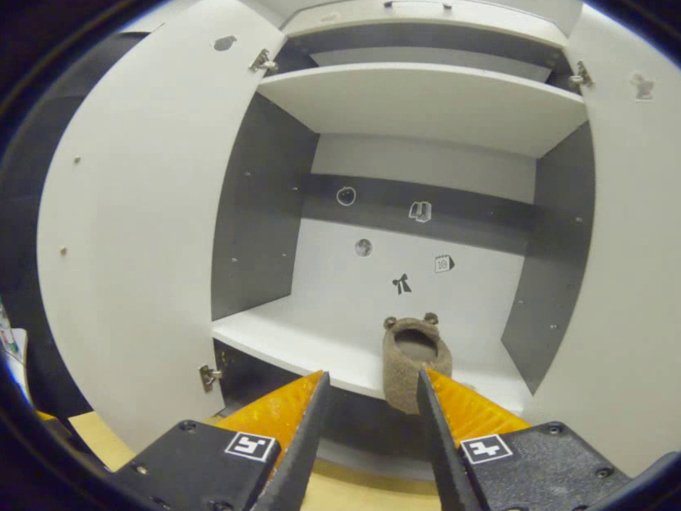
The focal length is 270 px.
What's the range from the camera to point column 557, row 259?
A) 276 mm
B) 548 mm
A
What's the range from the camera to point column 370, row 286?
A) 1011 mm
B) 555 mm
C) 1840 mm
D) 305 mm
B
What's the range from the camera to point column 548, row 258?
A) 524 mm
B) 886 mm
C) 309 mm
C
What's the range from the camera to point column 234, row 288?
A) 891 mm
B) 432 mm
B
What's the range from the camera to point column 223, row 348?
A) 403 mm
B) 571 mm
A
